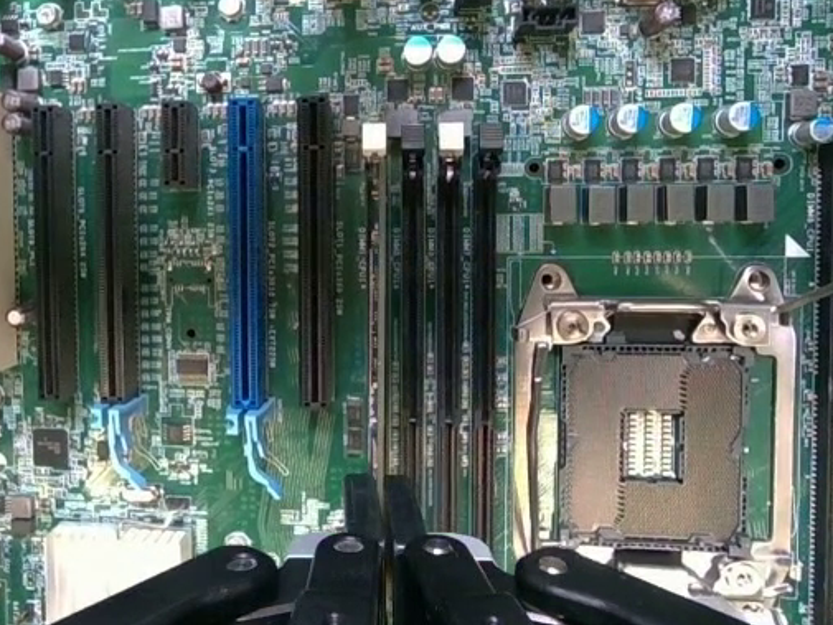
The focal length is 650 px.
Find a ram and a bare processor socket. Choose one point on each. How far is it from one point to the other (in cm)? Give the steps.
Ram: pixel (375, 307), depth: about 19.1 cm
Bare processor socket: pixel (652, 424), depth: about 18.5 cm
Gap across the image: about 8.6 cm
Depth gap = 19.1 - 18.5 = 0.6 cm
Distance = sqrt(gap across the image^2 + depth gap^2) = sqrt(8.6^2 + 0.6^2) = 8.6 cm
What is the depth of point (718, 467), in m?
0.183
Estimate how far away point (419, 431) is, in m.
0.192
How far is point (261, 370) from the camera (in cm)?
19.4
